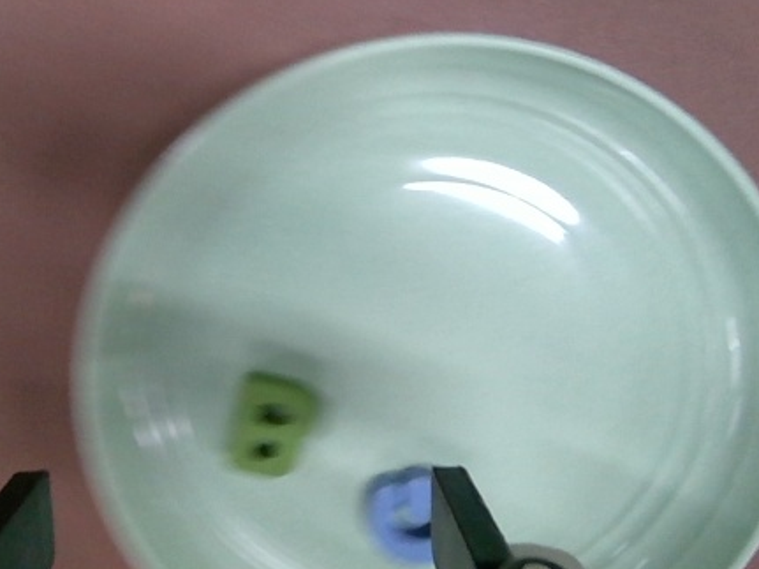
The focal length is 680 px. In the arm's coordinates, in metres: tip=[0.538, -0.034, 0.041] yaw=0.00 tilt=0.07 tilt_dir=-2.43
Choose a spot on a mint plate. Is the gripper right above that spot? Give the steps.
Mint plate: at (705, 252)
Going straight down, the gripper lands at: (255, 417)
Offset right in the image ≈ 0.124 m
Offset up in the image ≈ 0.050 m
Image right, in the arm's axes = (cos(yaw), sin(yaw)) = (cos(0.00), sin(0.00)) = (1.000, 0.000)
Image up, in the arm's axes = (-sin(yaw), cos(yaw)) = (0.000, 1.000)
Move = offset right × image right + offset up × image up = 0.124 × (1.000, 0.000) + 0.050 × (0.000, 1.000) = (0.124, 0.050) m
New position = tip + move = (0.538, -0.034) + (0.124, 0.050) = (0.662, 0.016) m
Length of the move = √(0.124² + 0.050²) = 0.134 m
Lined up (within 0.02 m)? 0.134 ≥ 0.02, so no
